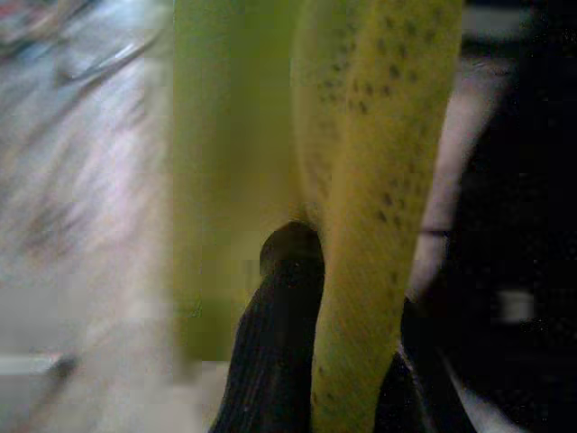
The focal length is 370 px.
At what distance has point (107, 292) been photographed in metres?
0.801

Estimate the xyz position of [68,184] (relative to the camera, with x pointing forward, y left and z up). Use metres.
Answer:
(0.934, 0.567, 0.077)

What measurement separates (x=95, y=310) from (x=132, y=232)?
0.626ft

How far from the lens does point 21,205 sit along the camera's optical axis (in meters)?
0.906

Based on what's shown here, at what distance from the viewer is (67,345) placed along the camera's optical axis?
0.757 metres

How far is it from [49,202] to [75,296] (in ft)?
0.882

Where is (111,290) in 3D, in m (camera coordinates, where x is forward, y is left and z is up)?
(0.803, 0.391, -0.169)

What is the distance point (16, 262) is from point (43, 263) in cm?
6.4

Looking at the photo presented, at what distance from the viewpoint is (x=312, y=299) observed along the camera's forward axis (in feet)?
0.205

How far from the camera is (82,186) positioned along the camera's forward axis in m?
0.930

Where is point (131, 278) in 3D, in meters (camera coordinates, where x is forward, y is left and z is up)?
(0.813, 0.352, -0.143)

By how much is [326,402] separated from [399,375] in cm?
1.2

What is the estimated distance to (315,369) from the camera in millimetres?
57

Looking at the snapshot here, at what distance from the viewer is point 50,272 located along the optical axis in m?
0.824

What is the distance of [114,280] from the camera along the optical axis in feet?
2.667

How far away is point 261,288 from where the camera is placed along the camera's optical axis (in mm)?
70

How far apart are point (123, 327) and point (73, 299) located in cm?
13.9
